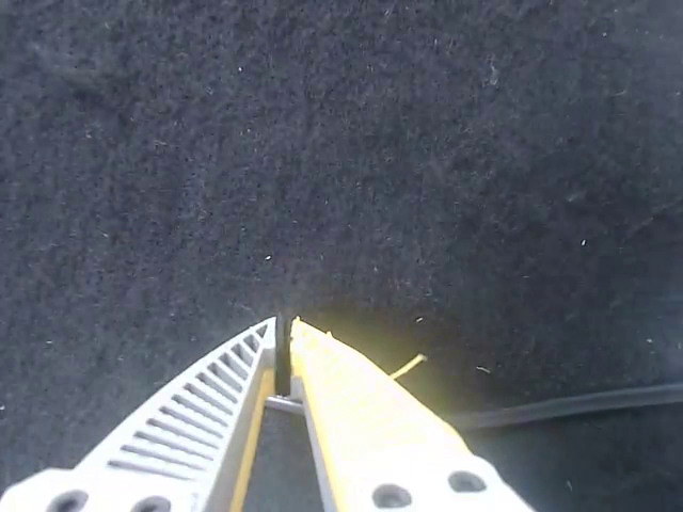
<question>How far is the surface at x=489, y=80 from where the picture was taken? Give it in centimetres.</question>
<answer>About 14.8 centimetres</answer>
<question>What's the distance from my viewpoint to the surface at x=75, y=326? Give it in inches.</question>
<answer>About 5.6 inches</answer>
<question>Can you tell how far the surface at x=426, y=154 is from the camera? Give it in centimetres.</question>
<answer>About 14.5 centimetres</answer>
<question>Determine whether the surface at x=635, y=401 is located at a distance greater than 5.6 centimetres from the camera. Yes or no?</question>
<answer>Yes</answer>
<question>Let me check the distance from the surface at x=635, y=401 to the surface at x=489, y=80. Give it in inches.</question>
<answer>About 3.9 inches</answer>
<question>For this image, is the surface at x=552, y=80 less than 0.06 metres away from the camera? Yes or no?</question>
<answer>No</answer>
